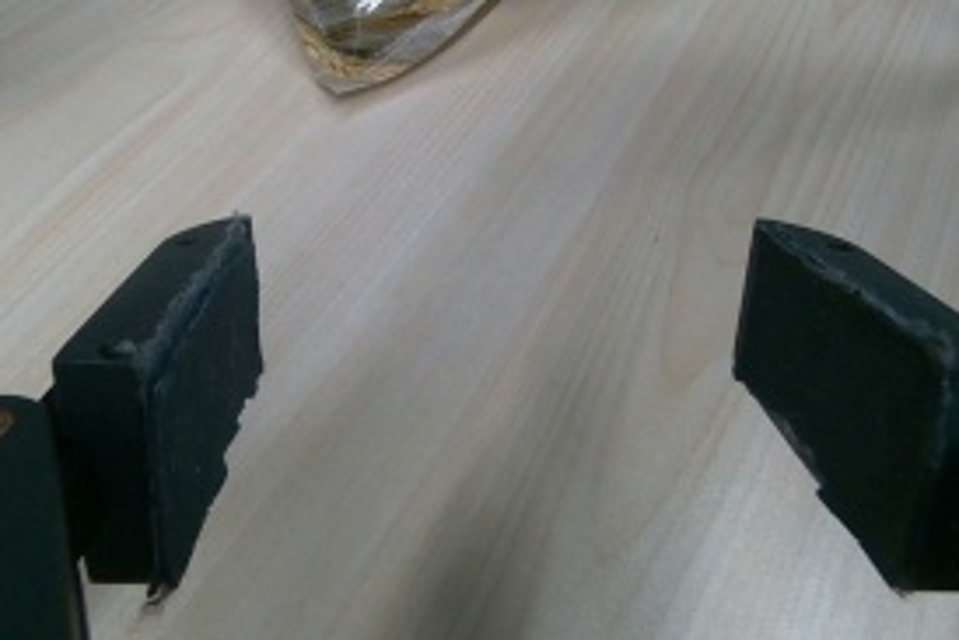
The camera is 6.2 inches above the table.
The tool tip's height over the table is 2.5 inches.
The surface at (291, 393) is 0.0 inches above the table.
